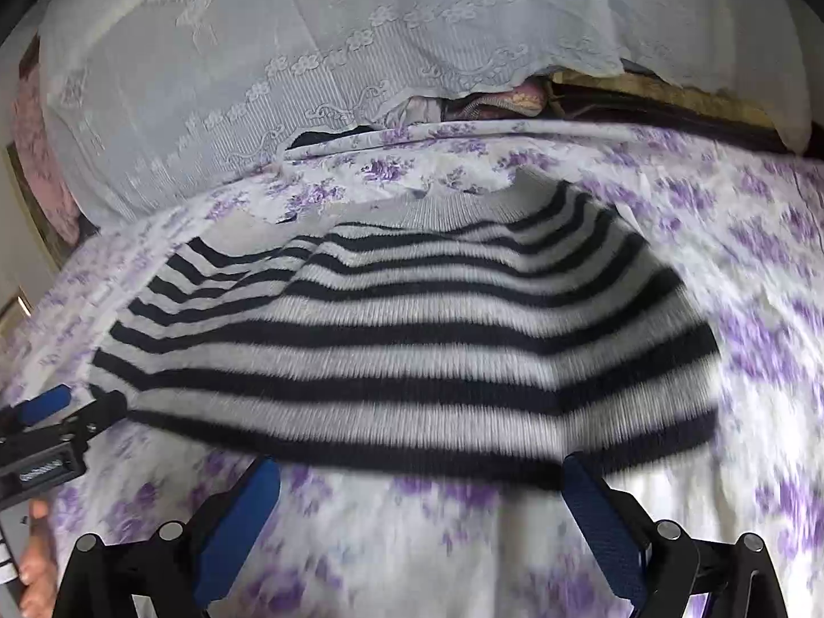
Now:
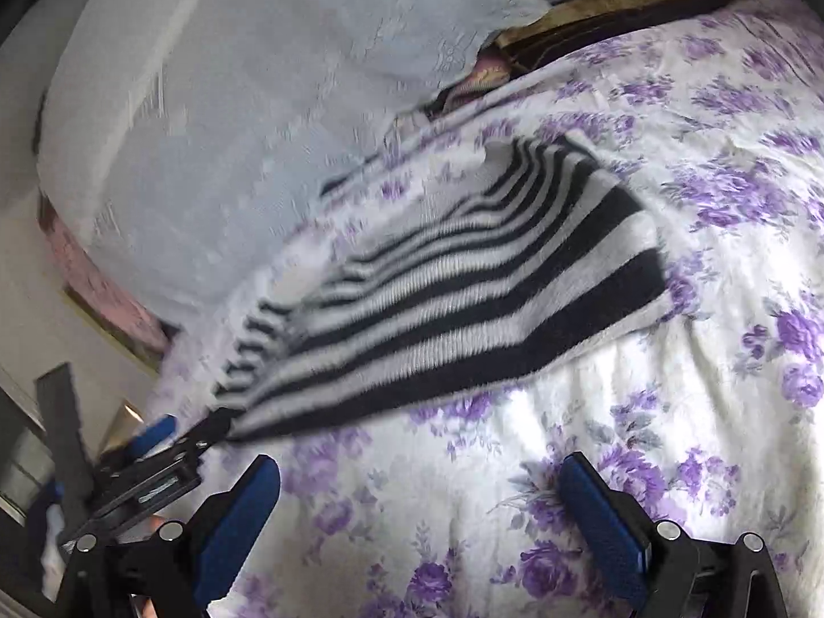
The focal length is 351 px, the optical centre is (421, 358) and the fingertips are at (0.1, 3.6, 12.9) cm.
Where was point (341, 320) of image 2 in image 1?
[311, 317]
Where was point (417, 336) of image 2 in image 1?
[431, 392]
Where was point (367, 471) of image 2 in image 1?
[326, 538]
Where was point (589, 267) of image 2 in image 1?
[655, 401]
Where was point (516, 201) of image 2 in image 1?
[552, 256]
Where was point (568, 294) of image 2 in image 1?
[627, 421]
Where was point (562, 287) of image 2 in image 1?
[620, 409]
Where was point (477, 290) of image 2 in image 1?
[516, 361]
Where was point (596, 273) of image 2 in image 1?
[661, 410]
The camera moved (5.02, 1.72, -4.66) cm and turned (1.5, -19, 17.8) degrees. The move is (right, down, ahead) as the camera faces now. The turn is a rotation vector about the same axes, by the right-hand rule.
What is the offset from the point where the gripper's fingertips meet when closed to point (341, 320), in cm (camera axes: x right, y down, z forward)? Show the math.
Same point in image 1: (311, 317)
Lens distortion: small
Corrected for the turn = (311, 317) rotated by (-1.5, 19, -17.8) degrees = (424, 344)
Shift in x = 424 - 341 = 83 px
Pixels from centre = 424 - 421 = 3 px
Depth = (focal length · move right - pixels from centre · move ahead) / shift = (351 · 5.02 - 3 · (-4.66)) / 83 = (1762.02 - (-13.98)) / 83 = 1776 / 83 = 21.4 cm
Right of the camera = (x - centre x) · depth / focal length = (341 - 421) · 21.4 / 351 = -4.9 cm
Down from the camera = (y - centre y) · depth / focal length = (320 - 358) · 21.4 / 351 = -2.3 cm
From the fingertips = (right, down, depth) - fingertips = (-4.9, -2.3, 21.4) - (0.1, 3.6, 12.9) = (-5.0, -5.9, 8.5) cm
Between the fingers? no
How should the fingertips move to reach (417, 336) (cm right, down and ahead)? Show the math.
Same point in image 1: (431, 392)
Lens distortion: small
Corrected for the turn = (431, 392) rotated by (-1.5, 19, -17.8) degrees = (564, 380)
Shift in x = 564 - 417 = 147 px
Pixels from centre = 564 - 421 = 143 px
Depth = (focal length · move right - pixels from centre · move ahead) / shift = (351 · 5.02 - 143 · (-4.66)) / 147 = (1762.02 - (-666.38)) / 147 = 2428.4 / 147 = 16.5 cm
Right of the camera = (x - centre x) · depth / focal length = (417 - 421) · 16.5 / 351 = -0.2 cm
Down from the camera = (y - centre y) · depth / focal length = (336 - 358) · 16.5 / 351 = -1.0 cm
From the fingertips = (right, down, depth) - fingertips = (-0.2, -1.0, 16.5) - (0.1, 3.6, 12.9) = (-0.3, -4.6, 3.6) cm
Between the fingers? no
